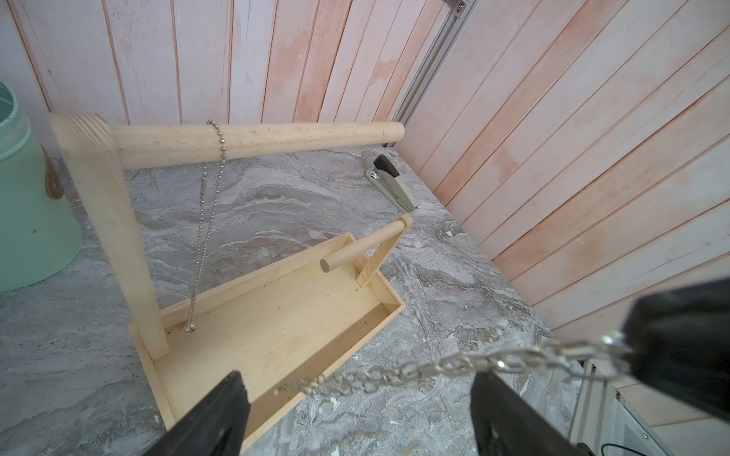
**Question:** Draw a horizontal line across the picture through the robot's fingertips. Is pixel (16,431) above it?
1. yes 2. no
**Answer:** 2. no

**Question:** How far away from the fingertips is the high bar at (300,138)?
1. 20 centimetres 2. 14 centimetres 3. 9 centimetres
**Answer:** 2. 14 centimetres

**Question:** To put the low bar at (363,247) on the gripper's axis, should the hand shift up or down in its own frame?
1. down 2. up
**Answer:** 1. down

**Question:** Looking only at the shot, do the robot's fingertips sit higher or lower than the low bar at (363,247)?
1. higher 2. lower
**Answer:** 2. lower

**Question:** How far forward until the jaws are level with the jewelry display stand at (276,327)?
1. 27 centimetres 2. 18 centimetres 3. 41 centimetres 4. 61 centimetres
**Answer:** 2. 18 centimetres

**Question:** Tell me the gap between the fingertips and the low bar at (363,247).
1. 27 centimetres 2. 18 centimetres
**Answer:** 2. 18 centimetres

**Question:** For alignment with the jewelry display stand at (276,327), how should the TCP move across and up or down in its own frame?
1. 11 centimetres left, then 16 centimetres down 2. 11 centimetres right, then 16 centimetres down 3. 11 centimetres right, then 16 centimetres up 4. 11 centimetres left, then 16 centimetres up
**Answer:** 1. 11 centimetres left, then 16 centimetres down

